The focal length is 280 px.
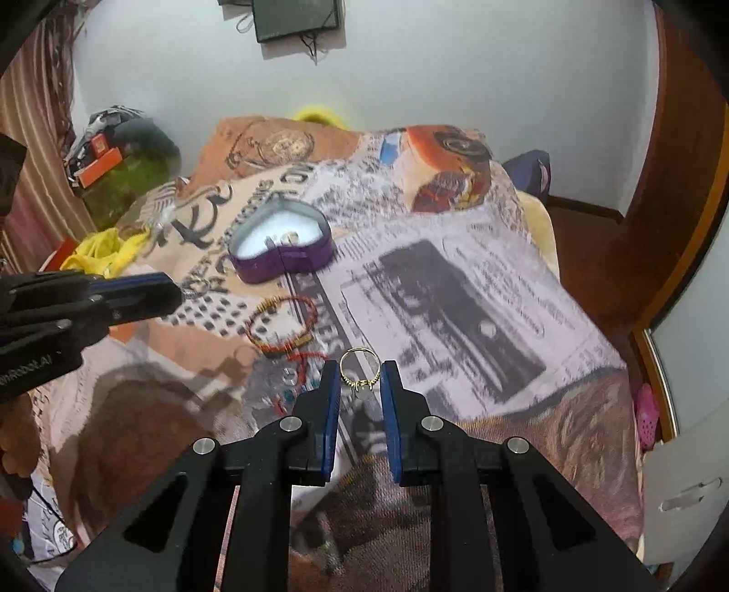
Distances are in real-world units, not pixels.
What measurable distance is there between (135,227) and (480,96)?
165.5 centimetres

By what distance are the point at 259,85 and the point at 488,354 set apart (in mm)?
1555

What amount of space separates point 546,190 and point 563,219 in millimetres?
425

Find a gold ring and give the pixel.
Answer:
[359, 371]

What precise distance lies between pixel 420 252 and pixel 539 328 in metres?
0.128

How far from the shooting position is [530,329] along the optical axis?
0.180 meters

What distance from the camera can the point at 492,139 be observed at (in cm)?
117.7

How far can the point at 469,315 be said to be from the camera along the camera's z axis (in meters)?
0.195

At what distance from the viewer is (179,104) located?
1081 millimetres

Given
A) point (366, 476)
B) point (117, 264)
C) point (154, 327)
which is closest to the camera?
point (366, 476)

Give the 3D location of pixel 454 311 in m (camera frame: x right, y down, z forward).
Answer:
(0.074, 0.008, 0.199)

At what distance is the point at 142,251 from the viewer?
29.0cm

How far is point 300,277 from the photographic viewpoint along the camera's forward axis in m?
0.260

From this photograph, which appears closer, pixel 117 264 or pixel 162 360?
pixel 162 360

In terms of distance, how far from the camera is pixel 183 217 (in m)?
0.330

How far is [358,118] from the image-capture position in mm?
1199

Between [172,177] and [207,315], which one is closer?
[207,315]

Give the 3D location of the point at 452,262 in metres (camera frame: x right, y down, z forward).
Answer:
(0.088, -0.035, 0.243)
